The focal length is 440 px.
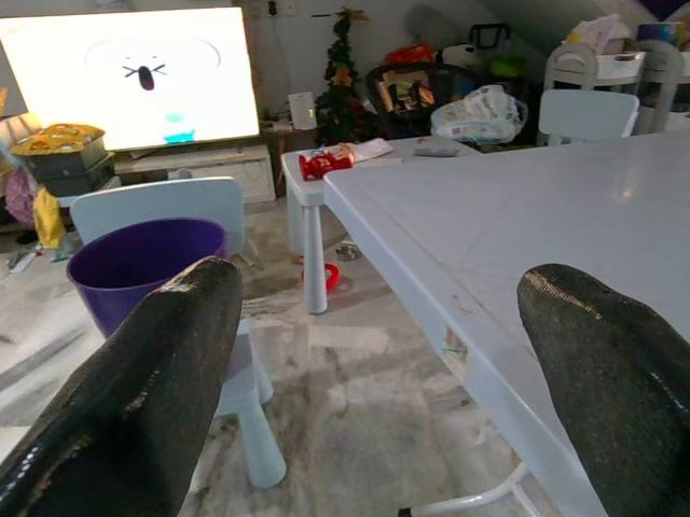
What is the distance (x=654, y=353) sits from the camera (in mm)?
65

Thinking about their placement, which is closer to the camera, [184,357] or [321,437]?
[184,357]

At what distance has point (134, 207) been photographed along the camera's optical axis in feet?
3.14

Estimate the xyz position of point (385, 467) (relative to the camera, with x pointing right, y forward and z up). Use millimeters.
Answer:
(98, 1010, -508)

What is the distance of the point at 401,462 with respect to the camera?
1.02m

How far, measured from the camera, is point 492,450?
103.2 cm

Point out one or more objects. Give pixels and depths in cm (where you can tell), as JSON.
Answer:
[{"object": "bin", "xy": [147, 268]}, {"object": "packet", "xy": [326, 162], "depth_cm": 142.8}]

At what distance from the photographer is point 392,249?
0.42m

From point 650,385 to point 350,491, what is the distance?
1039mm

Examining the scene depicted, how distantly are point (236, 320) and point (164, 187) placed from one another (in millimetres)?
950

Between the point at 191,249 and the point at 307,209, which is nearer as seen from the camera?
the point at 191,249

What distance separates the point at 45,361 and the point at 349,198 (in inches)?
54.09

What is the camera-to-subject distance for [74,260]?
793mm

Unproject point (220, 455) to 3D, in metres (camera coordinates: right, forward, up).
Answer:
(-0.300, 1.064, -0.503)

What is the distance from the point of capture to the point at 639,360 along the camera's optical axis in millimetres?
65

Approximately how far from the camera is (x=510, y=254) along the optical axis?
0.40 metres

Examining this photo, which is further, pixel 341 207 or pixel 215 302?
pixel 341 207
